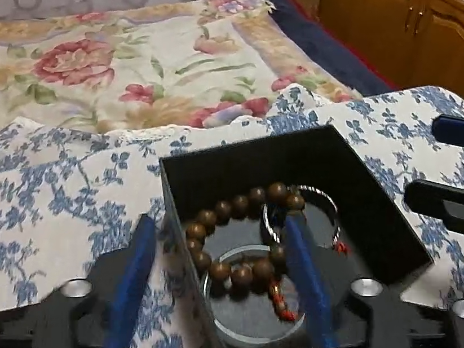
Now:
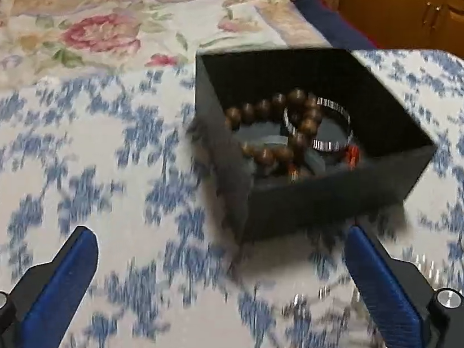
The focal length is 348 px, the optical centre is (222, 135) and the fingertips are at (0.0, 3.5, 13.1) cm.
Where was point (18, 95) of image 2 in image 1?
out of view
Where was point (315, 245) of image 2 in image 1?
out of view
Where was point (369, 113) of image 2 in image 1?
[359, 204]
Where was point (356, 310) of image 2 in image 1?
out of view
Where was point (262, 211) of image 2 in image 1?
out of view
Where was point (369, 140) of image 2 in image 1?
[357, 233]
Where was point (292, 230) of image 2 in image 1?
out of view
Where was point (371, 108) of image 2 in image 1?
[361, 198]
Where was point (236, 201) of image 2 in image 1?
[211, 333]
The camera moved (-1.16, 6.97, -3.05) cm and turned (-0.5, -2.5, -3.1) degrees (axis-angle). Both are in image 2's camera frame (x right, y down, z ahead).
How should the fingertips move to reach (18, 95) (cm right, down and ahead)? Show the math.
In image 1: out of view, so can't triangulate
Estimated depth ≈ 28.9 cm
Right of the camera ≈ -19.4 cm
Down from the camera ≈ -3.8 cm
Offset = (right, down, depth) − fingertips = (-19.4, -3.8, 28.9) − (0.0, 3.5, 13.1) = (-19.4, -7.3, 15.8) cm
Is that point where the fingertips would close? no
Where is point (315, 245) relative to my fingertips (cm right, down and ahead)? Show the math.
In image 1: out of view, so can't triangulate
Estimated depth ≈ 20.0 cm
Right of the camera ≈ 5.7 cm
Down from the camera ≈ 6.7 cm
Offset = (right, down, depth) − fingertips = (5.7, 6.7, 20.0) − (0.0, 3.5, 13.1) = (5.7, 3.2, 6.9) cm
Is that point where the fingertips would close? no
